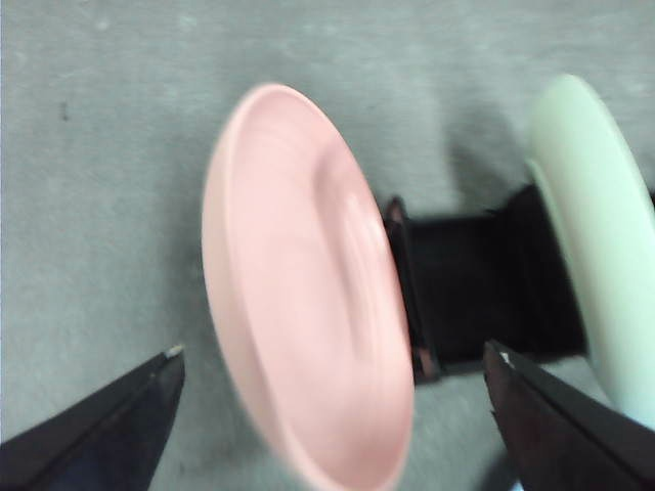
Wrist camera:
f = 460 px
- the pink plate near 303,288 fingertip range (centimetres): 13.9
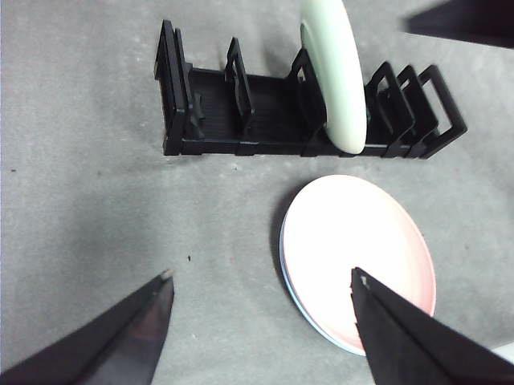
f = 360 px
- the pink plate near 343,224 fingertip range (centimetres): 34.1
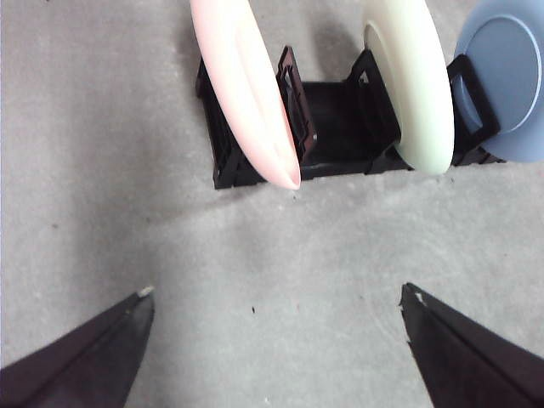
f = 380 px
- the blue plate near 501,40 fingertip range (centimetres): 41.8
